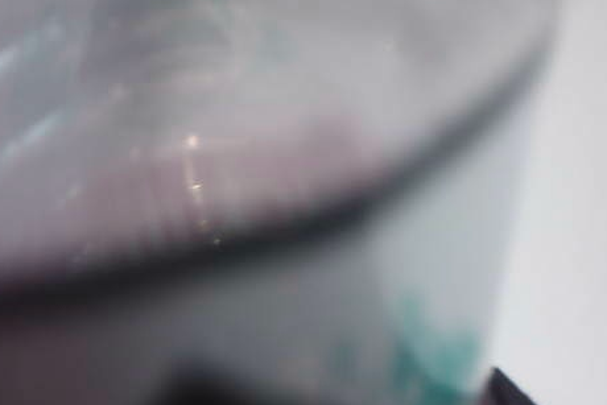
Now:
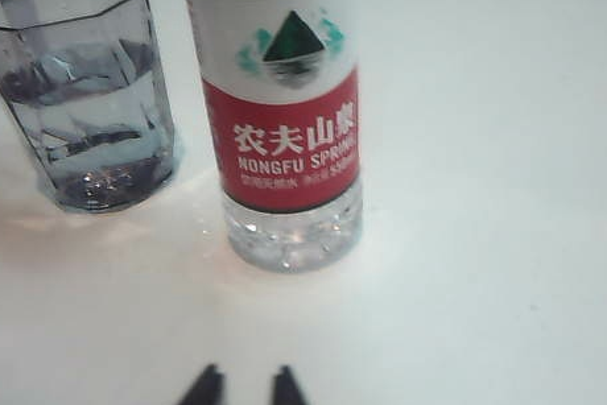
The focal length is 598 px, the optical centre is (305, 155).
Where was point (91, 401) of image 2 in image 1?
out of view
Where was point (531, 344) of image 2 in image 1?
out of view
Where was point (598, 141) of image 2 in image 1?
out of view
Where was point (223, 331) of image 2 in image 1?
out of view
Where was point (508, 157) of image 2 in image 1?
out of view
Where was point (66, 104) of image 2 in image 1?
out of view
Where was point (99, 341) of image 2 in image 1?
out of view
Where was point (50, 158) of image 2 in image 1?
out of view
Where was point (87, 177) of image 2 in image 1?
out of view
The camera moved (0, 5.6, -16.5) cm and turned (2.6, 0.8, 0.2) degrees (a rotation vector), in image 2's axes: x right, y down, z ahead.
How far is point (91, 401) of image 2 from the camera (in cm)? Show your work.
Match in image 1: out of view, so can't triangulate
Depth ≈ 21.4 cm
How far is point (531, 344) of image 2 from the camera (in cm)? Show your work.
Match in image 1: out of view, so can't triangulate
Depth ≈ 21.8 cm
